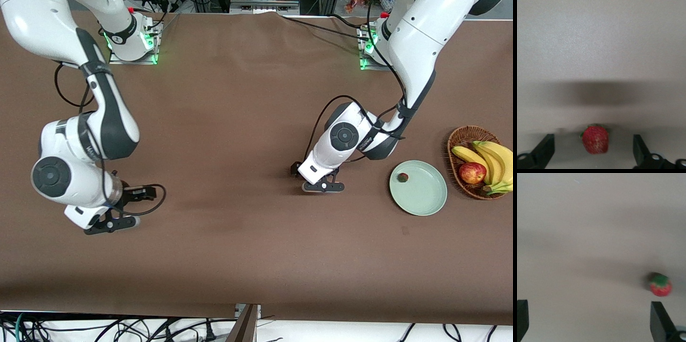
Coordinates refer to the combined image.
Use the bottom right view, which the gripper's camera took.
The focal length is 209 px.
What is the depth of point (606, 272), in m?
0.329
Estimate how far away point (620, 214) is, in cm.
30.5
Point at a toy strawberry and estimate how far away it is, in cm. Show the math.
Pixel: (660, 285)
Edges: (661, 274), (661, 296)
Size in the image = 296 − 274 = 22 px
Physical size ≈ 3.1 cm
Distance from the camera = focal length × physical size ÷ size in the image = 209 × 3.1 ÷ 22 = 29.4 cm
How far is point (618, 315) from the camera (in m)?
0.346
